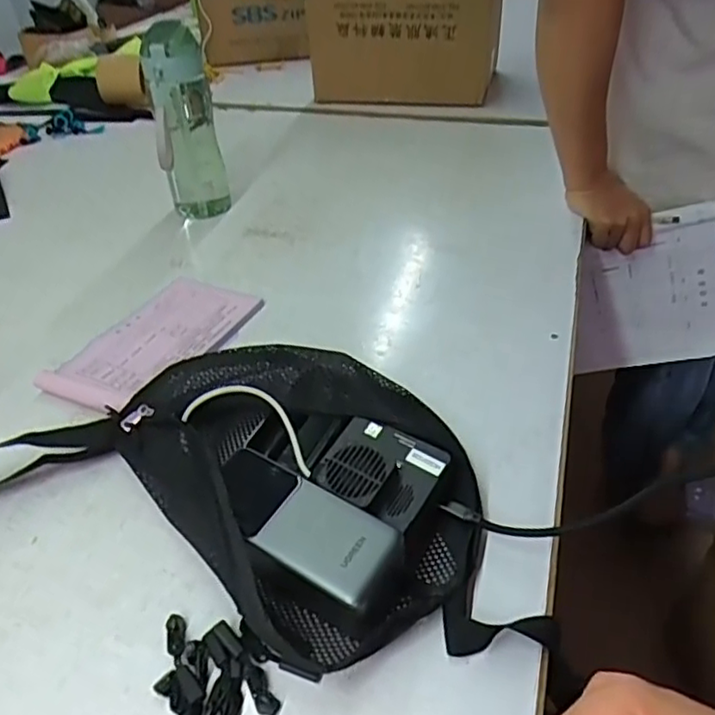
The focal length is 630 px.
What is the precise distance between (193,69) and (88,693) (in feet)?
1.953

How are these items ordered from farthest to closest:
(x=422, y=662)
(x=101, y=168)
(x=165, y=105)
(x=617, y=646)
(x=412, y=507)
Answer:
(x=617, y=646), (x=101, y=168), (x=165, y=105), (x=412, y=507), (x=422, y=662)

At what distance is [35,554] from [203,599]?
5.00 inches

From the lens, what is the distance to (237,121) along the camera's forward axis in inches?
40.64

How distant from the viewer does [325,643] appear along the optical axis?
36.1 centimetres

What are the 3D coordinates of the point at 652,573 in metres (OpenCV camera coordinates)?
(0.497, 0.364, 1.061)

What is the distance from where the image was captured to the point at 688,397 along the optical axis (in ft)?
3.322

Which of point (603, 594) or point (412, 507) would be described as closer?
point (412, 507)

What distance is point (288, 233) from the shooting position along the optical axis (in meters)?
0.726

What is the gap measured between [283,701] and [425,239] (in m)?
0.539

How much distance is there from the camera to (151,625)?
37.9cm

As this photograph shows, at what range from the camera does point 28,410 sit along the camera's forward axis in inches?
20.35

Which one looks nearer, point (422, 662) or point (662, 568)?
point (422, 662)

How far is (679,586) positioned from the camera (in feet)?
3.448

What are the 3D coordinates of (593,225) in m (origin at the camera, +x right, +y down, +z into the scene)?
(0.283, -0.159, 0.755)

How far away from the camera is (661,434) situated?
43.79 inches

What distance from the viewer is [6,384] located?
0.553m

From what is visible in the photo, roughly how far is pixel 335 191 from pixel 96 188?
37.6 cm

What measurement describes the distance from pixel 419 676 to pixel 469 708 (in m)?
0.030

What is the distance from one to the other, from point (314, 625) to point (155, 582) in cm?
10.8

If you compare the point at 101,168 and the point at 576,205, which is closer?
the point at 576,205

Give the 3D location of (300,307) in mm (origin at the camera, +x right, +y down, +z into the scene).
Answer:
(-57, -50, 628)

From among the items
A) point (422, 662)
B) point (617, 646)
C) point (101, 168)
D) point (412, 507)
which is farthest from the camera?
point (617, 646)
